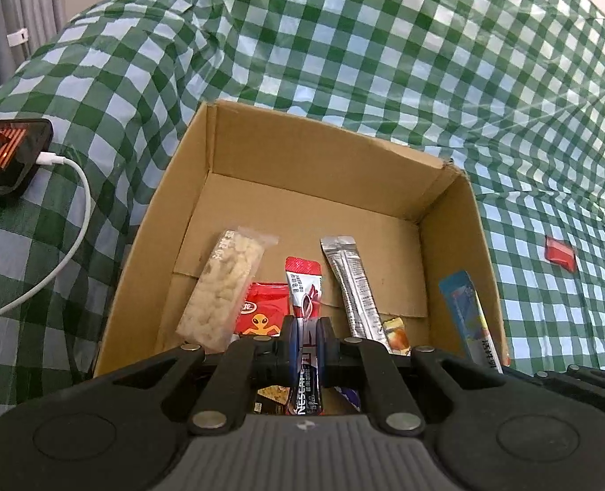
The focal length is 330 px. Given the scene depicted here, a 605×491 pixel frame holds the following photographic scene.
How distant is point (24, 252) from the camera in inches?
6.59

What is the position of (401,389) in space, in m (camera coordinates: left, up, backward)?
(-0.023, -0.034, -0.070)

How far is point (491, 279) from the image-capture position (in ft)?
0.827

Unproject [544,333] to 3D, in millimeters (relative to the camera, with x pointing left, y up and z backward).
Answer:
(-363, -133, -384)

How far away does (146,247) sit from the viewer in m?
0.213

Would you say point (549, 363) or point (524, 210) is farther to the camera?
point (524, 210)

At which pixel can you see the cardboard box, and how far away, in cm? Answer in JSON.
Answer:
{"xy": [317, 159], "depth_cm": 33.8}

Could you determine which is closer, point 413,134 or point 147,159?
point 147,159

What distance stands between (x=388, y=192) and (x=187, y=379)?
1.071 ft

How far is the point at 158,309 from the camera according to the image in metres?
0.258

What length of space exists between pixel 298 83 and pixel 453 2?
32.0 centimetres

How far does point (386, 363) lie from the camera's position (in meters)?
0.085

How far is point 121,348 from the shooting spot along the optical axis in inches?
7.14

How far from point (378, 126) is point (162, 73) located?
1.118ft

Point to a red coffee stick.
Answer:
[301, 288]

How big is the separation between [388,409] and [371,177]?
0.311 m

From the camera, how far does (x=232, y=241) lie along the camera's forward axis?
0.291 meters

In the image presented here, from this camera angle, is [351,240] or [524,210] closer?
[351,240]

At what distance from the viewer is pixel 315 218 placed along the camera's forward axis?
368 mm
